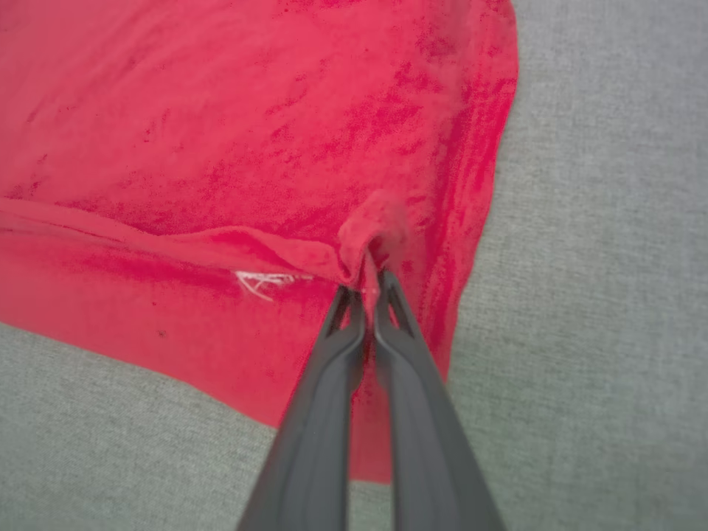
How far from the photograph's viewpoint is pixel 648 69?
0.161 metres

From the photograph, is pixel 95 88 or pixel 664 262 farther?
pixel 95 88

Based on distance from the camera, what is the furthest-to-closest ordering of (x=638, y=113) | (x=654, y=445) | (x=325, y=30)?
(x=325, y=30), (x=638, y=113), (x=654, y=445)

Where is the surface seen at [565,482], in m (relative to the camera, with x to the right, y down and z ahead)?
(0.075, 0.078, 0.125)

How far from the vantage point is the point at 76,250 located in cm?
17.2

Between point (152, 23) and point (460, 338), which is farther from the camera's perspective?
point (152, 23)

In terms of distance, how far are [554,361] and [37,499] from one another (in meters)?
0.232

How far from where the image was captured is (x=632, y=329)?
5.18 inches

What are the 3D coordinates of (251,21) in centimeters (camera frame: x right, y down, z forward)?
(-5.6, -13.4, 19.5)

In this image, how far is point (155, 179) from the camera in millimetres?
176

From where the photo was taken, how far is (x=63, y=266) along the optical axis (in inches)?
6.77

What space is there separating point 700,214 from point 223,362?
20.4cm

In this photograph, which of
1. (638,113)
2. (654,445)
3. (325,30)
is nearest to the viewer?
(654,445)

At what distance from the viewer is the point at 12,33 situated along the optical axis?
237mm

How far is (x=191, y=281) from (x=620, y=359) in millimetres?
175

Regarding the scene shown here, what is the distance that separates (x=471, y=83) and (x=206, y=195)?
133 mm

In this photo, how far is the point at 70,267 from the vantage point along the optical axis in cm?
17.1

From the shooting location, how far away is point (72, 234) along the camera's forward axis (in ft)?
0.553

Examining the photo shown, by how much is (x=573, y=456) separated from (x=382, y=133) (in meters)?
0.148

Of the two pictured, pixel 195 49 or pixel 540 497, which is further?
pixel 195 49

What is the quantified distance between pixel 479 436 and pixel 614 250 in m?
0.090

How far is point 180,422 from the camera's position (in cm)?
15.4

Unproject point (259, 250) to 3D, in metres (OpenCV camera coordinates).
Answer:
(-0.038, -0.006, 0.147)
